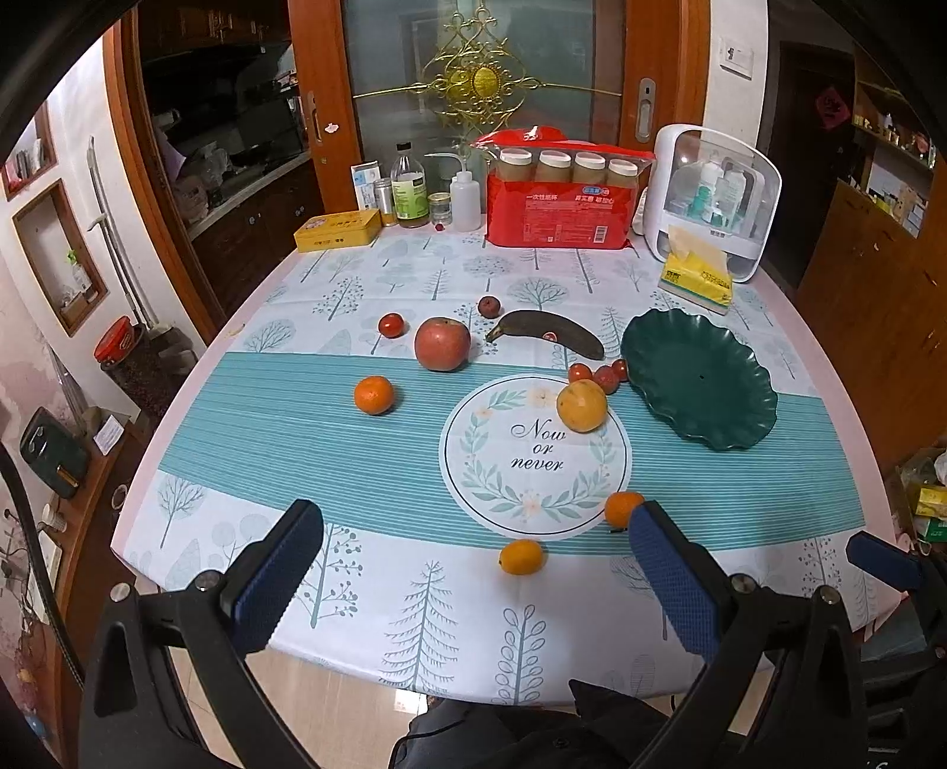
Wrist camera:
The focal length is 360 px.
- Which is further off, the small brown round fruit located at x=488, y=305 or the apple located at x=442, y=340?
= small brown round fruit
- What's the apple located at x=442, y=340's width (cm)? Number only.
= 7
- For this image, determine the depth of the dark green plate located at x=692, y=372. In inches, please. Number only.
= 17
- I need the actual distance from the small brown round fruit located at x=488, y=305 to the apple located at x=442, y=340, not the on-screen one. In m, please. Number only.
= 0.12
